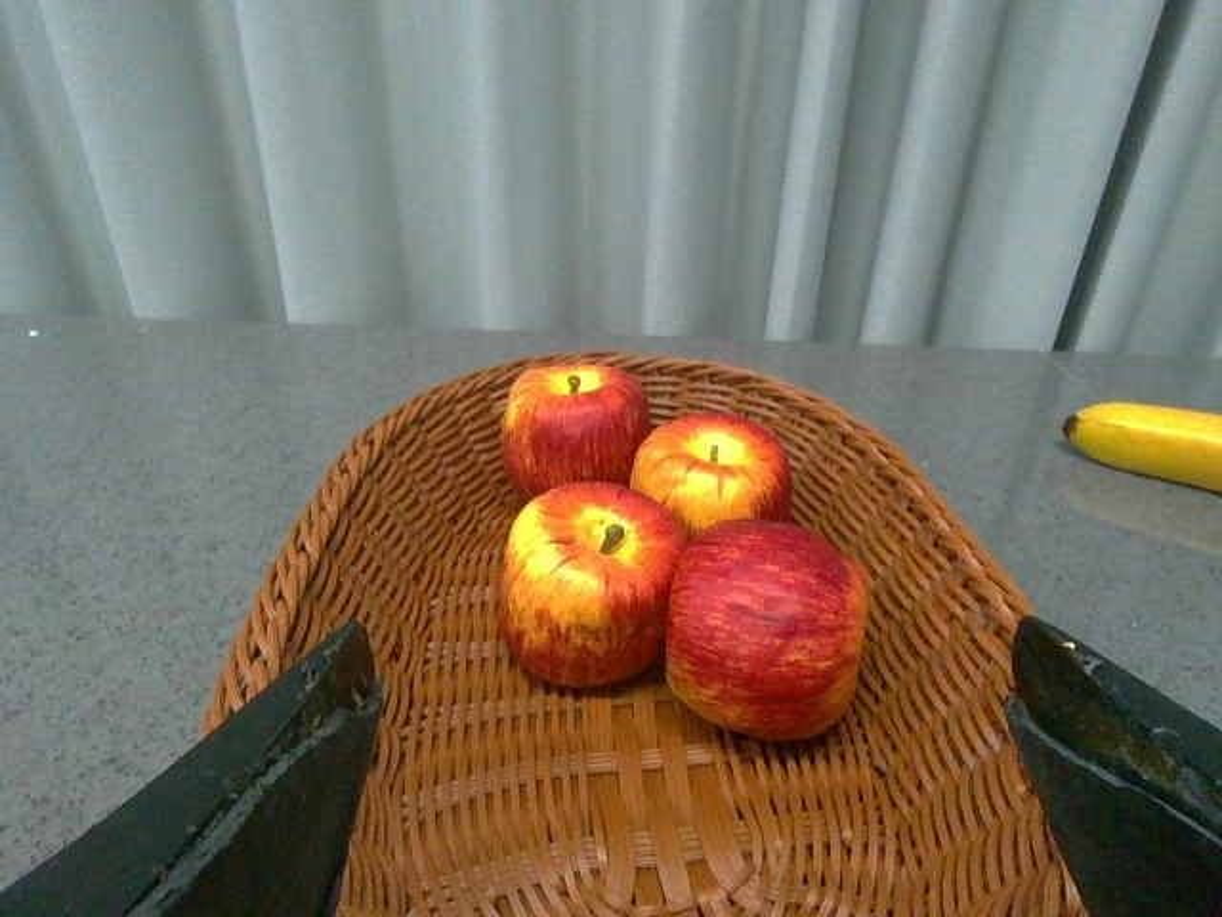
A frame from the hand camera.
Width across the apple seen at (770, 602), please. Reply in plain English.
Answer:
Maybe 5.9 cm.
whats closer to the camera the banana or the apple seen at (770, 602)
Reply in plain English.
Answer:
The closer one is the apple.
